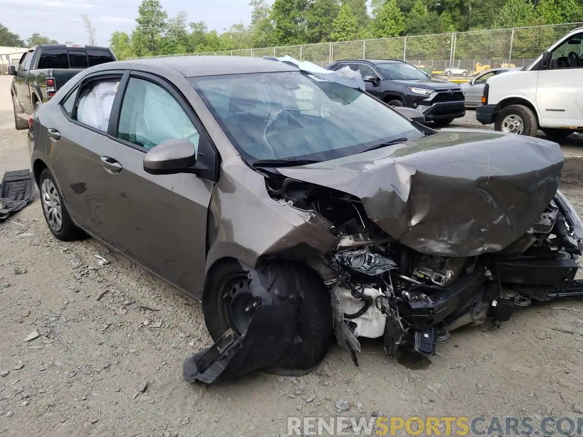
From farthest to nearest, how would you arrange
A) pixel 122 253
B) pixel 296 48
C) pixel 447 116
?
pixel 296 48, pixel 447 116, pixel 122 253

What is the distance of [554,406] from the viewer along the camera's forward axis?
246 cm

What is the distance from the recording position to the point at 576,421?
2.36m

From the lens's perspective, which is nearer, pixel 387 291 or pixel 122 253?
pixel 387 291

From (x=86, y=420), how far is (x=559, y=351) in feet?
8.77

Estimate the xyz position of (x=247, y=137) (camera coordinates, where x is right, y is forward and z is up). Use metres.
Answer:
(-0.26, 2.91, 0.48)

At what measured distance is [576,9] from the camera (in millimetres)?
41140

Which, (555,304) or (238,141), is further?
(555,304)

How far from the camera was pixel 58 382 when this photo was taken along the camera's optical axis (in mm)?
2819

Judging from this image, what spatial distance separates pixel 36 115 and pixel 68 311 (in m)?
2.32

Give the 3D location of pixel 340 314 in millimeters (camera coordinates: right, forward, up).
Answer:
(270, 2659, -525)

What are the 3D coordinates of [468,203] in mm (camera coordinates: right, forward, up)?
(873, 2405, 77)

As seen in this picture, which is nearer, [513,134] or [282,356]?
[282,356]

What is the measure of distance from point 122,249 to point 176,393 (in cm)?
141

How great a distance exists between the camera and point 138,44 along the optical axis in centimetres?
7949

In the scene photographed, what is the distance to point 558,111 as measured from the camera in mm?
8620

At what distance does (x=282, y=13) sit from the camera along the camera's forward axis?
68254mm

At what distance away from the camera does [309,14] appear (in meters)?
69.6

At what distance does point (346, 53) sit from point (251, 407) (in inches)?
1146

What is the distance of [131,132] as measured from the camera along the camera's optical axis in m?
3.50

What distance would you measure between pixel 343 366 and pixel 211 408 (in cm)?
78

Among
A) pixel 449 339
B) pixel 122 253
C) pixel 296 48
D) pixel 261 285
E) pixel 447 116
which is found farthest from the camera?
pixel 296 48

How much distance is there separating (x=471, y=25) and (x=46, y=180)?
61.3 metres
